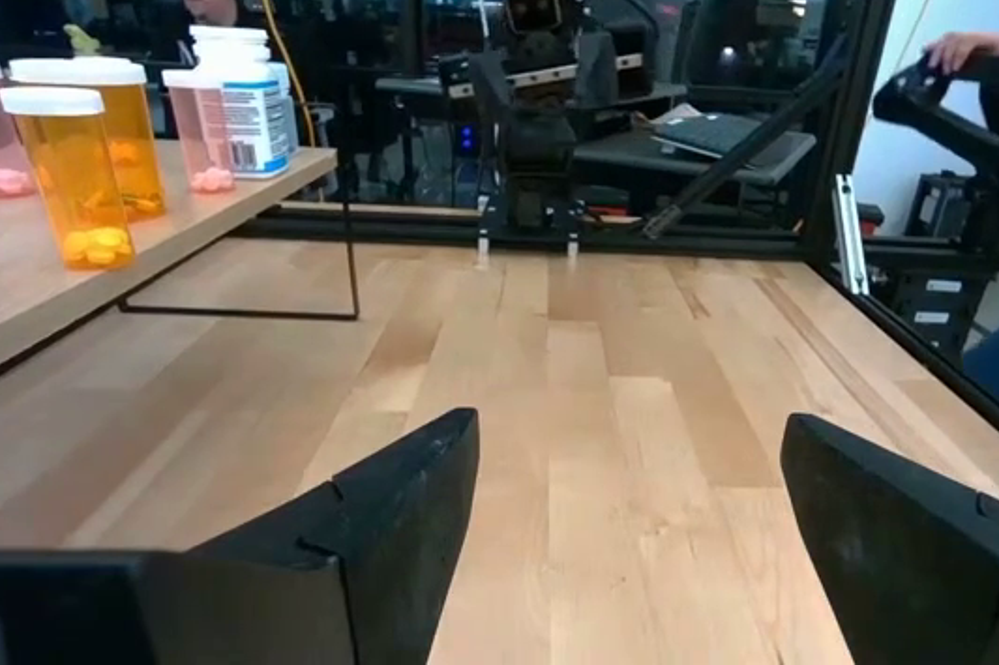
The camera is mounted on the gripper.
finger alignment to the white cap at (42, 102) (mm; positive means right and up)	[-201, 60]
the pink bottle at (0, 160) distance (gripper tips) (mm)	382
forward gap from the jaw tips along the gripper's axis to the white cap at (42, 102) (mm)	131
